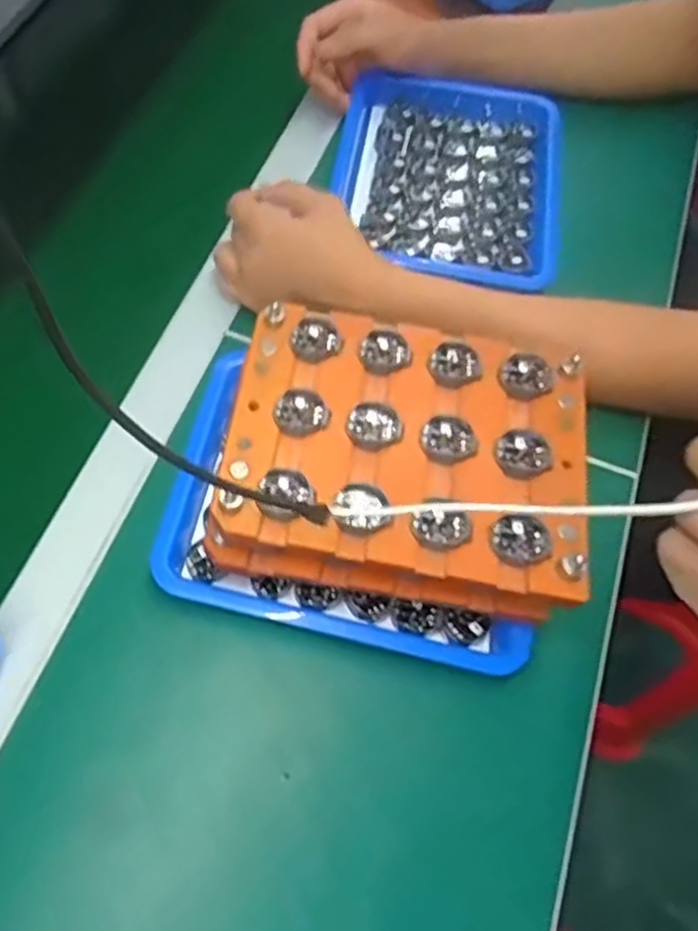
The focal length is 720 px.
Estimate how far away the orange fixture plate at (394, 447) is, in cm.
40.2
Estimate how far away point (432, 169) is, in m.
0.56
